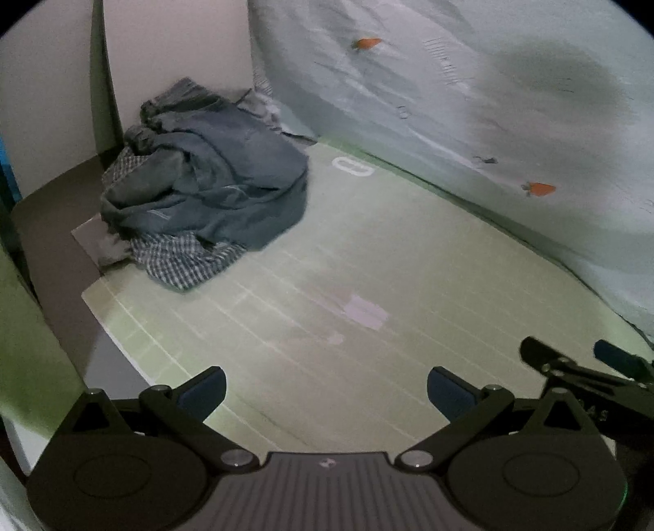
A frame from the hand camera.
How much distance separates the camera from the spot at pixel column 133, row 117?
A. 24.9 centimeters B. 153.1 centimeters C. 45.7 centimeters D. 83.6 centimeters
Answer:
C
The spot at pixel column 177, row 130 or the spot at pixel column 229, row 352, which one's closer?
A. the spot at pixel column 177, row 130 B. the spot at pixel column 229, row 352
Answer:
B
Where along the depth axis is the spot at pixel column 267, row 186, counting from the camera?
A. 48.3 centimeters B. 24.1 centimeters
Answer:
A
